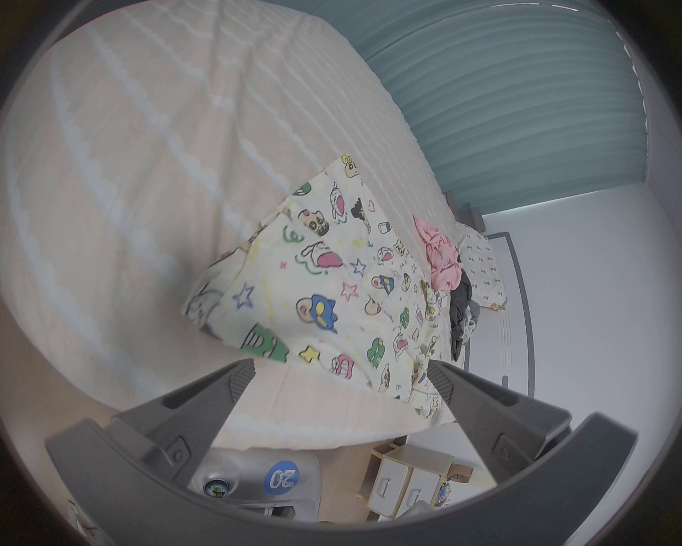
<question>Is it the case that the point at (332, 148) lies farther from the camera than the point at (504, 210)? Return a boolean.</question>
<answer>false</answer>
<question>how about the point at (265, 131), is it farther than 80 mm from the camera
Return a boolean.</question>
<answer>true</answer>
<question>What is the Euclidean distance between the point at (332, 148) and the point at (504, 210) (mm)?</question>
<answer>~2032 mm</answer>
